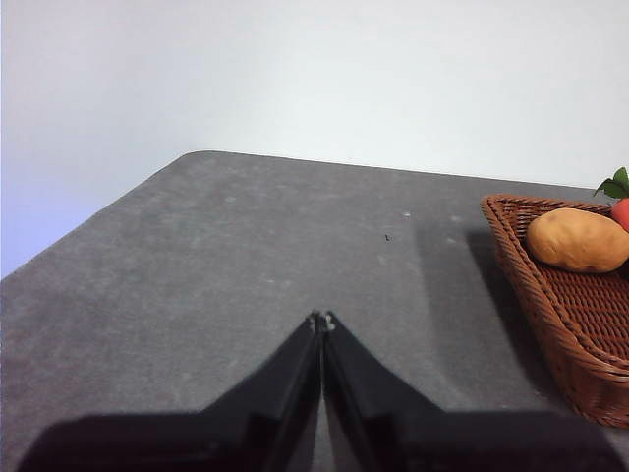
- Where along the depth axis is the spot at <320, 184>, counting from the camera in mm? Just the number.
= 669
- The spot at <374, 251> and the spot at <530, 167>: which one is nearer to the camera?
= spot at <374, 251>
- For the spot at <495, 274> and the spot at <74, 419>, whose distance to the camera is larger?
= spot at <495, 274>
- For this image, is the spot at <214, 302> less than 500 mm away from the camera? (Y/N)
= Y
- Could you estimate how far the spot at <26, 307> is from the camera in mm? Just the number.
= 359
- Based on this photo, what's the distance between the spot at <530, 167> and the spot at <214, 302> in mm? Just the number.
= 587
